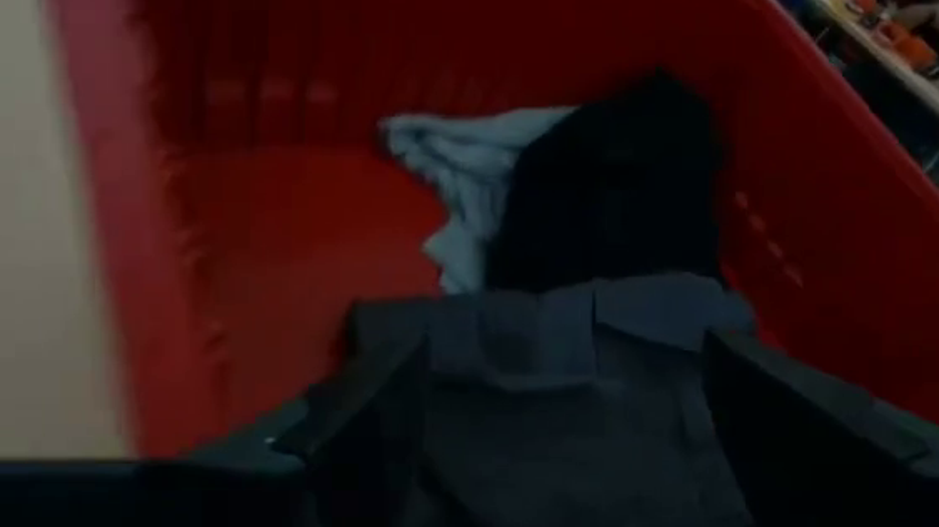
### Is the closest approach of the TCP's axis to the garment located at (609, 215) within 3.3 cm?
Nope.

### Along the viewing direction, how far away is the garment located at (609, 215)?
Estimated at 42.2 cm.

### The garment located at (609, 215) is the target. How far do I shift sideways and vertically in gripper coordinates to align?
You'd move 5.3 cm right and 5.5 cm down.

